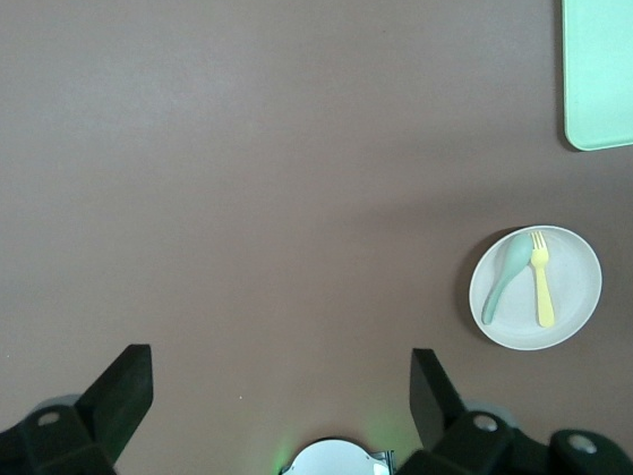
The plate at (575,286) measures 20.0 cm across.
